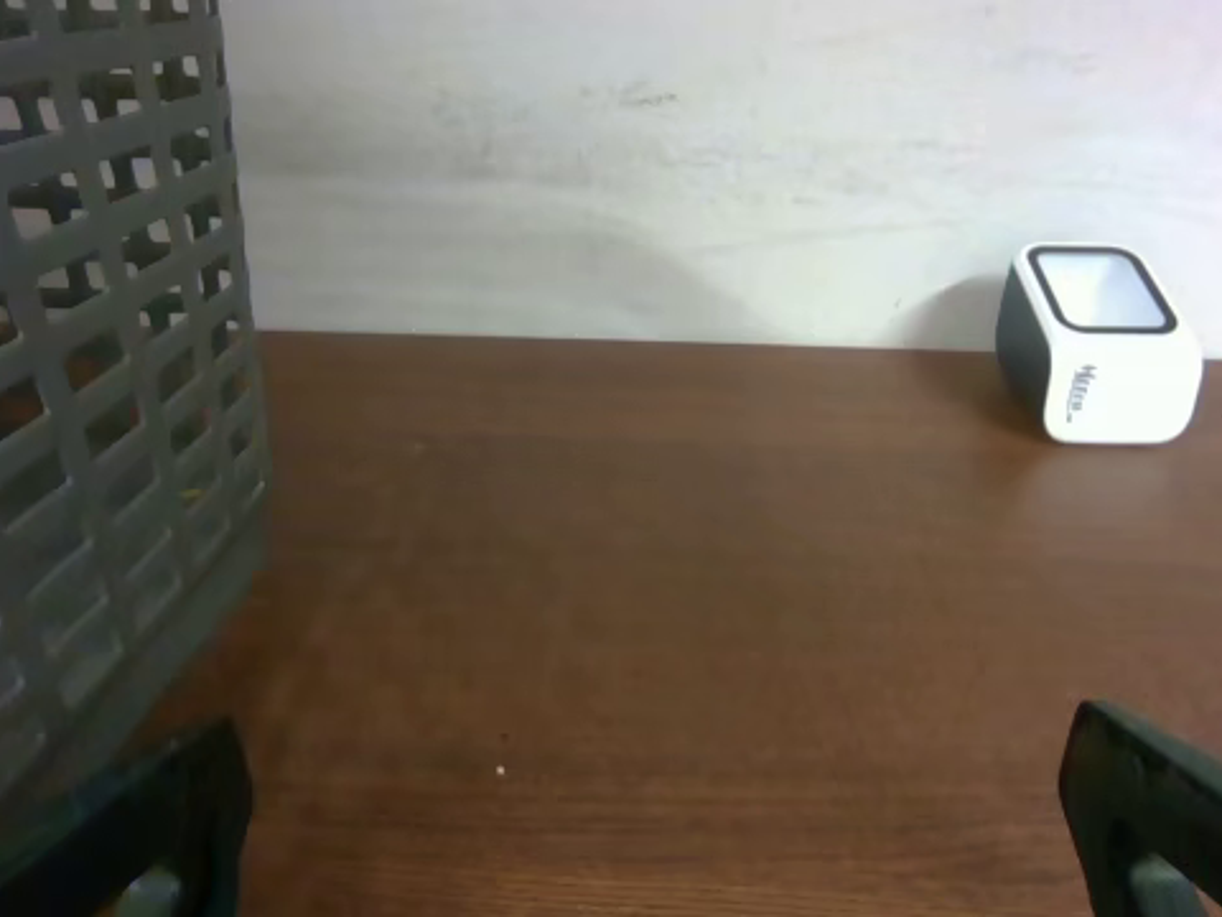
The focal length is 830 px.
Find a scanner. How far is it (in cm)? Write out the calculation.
Pixel: (1098, 345)
Edge pixels: (996, 343), (1197, 343)
Size in pixels = 1197 - 996 = 201 px
True size ~ 11.9 cm
Distance = focal length * true size / size in pixels = 830 * 11.9 / 201 = 49.1 cm
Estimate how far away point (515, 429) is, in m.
0.51
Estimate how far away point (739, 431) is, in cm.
51.4
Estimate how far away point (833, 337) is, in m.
0.63
